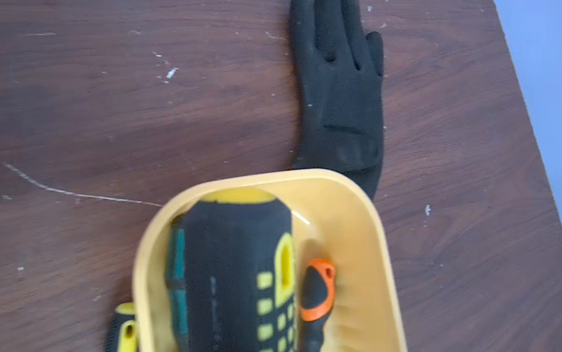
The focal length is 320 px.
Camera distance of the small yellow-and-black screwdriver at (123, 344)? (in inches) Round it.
about 7in
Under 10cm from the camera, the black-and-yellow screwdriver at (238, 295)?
yes
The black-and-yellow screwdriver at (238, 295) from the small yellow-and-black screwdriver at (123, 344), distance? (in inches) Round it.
about 6in
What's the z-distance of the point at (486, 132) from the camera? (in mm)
about 428mm
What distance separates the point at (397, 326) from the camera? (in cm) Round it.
about 23cm
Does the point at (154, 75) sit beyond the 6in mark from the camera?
yes
